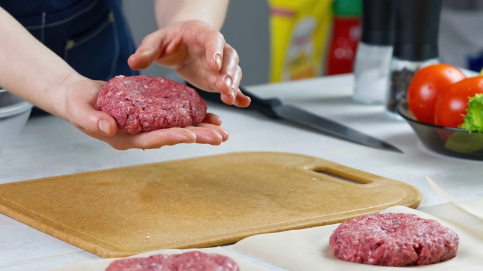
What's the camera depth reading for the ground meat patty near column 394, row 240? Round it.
3ft.
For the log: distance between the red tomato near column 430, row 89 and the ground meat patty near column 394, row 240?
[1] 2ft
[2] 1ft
2
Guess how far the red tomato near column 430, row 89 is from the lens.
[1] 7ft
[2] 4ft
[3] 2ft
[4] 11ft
2
